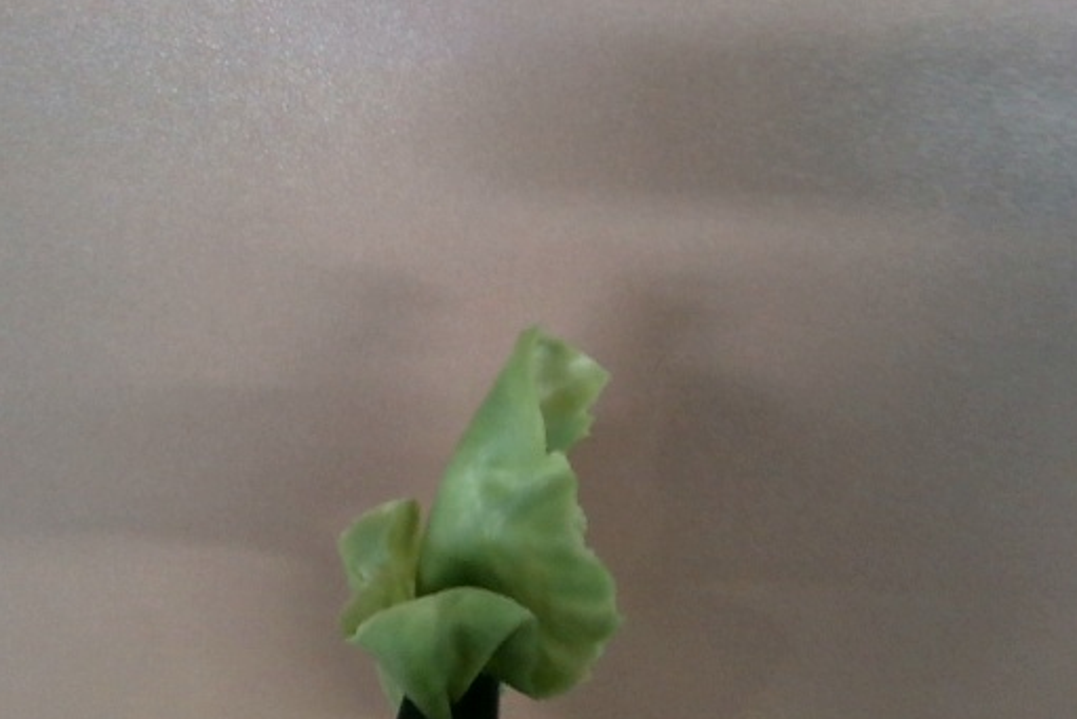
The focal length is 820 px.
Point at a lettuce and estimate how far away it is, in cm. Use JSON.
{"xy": [494, 589], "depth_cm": 13.5}
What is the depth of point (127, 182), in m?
0.199
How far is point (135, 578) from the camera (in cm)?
24.3
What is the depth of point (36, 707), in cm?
26.5
